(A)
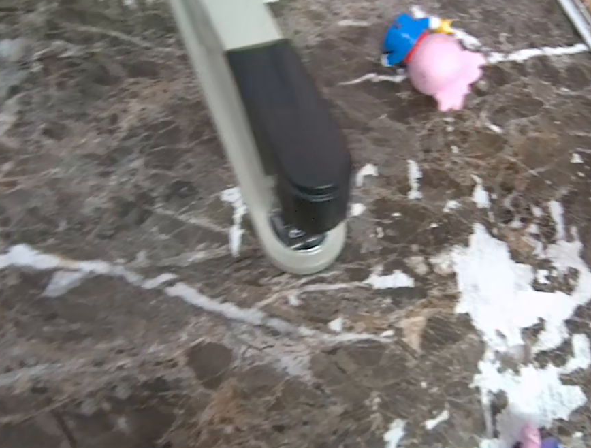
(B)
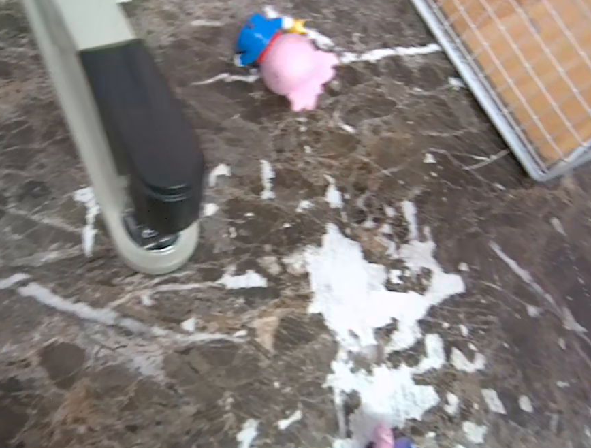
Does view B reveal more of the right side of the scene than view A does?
yes
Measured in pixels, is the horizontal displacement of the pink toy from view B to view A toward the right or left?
right
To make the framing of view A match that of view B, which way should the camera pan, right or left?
right
